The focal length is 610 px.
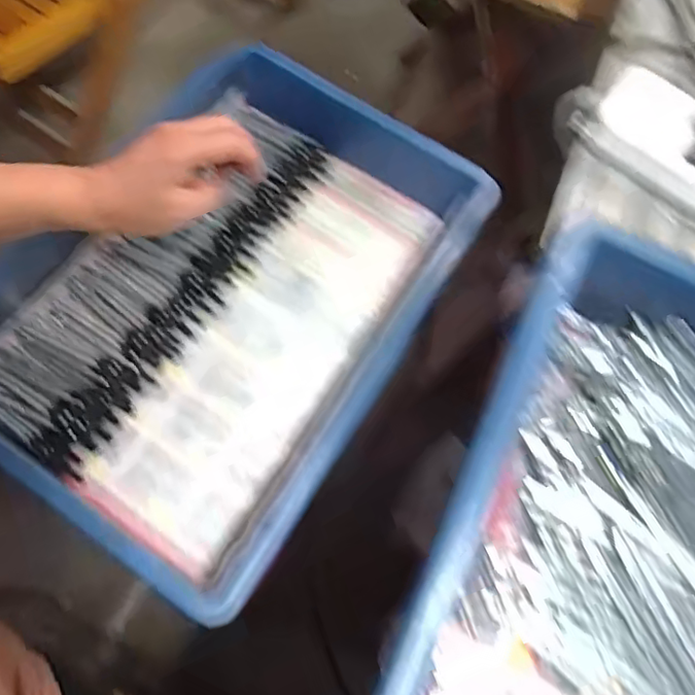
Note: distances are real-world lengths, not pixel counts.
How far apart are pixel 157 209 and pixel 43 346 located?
183mm

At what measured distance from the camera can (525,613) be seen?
33.1 cm

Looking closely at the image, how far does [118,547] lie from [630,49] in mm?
530

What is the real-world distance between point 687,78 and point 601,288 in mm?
244

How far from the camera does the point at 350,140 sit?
0.60 meters

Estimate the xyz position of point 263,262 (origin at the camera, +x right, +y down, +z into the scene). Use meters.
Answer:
(-0.080, -0.080, 0.553)

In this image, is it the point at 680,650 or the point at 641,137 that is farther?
the point at 641,137

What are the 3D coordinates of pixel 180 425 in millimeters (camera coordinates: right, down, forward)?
(-137, 62, 489)

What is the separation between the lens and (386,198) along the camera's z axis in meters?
0.60

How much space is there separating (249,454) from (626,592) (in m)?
0.27

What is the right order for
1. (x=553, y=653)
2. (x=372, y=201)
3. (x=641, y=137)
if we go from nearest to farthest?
(x=553, y=653) < (x=641, y=137) < (x=372, y=201)

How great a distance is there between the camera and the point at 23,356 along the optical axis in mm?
462

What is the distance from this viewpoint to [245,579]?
1.313ft

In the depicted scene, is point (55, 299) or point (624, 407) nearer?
point (624, 407)

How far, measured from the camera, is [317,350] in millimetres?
533

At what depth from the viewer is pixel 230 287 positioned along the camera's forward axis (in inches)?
21.14

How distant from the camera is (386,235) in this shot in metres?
0.59

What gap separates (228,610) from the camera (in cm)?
39.0

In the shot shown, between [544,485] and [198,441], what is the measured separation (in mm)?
266

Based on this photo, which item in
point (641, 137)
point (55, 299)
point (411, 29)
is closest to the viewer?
point (641, 137)

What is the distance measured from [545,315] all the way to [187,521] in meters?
0.30

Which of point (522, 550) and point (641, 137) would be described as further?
point (641, 137)

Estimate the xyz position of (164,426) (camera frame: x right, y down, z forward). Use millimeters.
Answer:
(-149, 62, 484)
